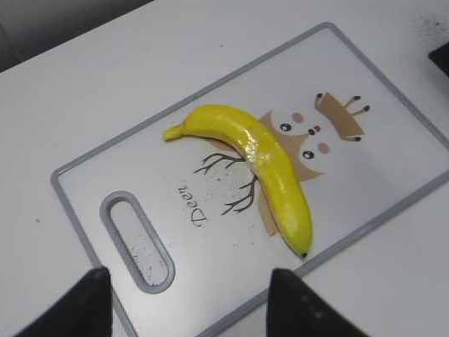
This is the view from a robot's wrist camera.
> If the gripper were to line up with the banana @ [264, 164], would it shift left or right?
Right.
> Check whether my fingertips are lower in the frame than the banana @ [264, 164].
Yes.
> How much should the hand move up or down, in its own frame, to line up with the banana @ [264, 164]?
Down: 4.3 centimeters.
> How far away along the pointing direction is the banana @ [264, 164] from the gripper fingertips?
27.7 centimeters.
